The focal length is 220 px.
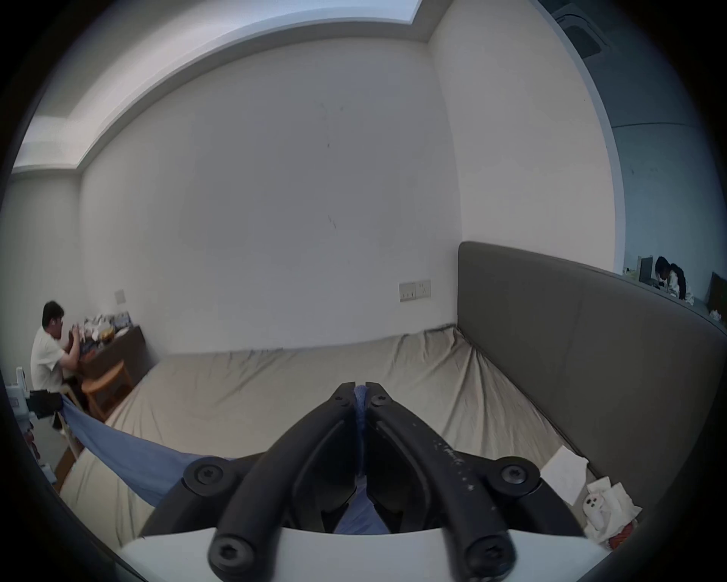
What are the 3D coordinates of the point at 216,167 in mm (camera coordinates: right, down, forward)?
(-782, -662, 842)

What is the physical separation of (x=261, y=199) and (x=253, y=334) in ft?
2.45

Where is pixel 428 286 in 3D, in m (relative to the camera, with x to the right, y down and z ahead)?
(0.354, -0.027, 1.136)

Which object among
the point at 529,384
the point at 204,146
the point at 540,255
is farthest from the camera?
the point at 204,146

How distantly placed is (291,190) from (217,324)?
34.64 inches

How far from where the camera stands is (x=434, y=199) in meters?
1.01

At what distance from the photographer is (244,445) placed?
1.768 feet

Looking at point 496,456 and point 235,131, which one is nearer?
point 496,456

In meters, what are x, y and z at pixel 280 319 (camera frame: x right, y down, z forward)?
(-0.455, 0.152, 1.111)

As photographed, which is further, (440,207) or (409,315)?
(409,315)

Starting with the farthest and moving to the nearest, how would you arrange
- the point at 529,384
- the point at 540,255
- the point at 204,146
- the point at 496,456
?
the point at 204,146 → the point at 529,384 → the point at 540,255 → the point at 496,456

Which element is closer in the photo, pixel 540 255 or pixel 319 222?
pixel 540 255

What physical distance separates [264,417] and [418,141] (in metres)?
1.44

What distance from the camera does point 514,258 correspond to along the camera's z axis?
63.0 centimetres

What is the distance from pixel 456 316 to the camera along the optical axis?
120.5 cm

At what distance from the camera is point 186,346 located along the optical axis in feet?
3.61

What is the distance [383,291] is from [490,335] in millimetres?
570

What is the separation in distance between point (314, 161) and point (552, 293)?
43.28 inches

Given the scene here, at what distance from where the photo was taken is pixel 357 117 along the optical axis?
851 mm

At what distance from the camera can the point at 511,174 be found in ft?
1.95

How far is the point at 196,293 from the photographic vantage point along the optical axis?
40.11 inches

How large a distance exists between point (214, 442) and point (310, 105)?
1.54m

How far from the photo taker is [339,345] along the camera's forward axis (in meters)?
1.16
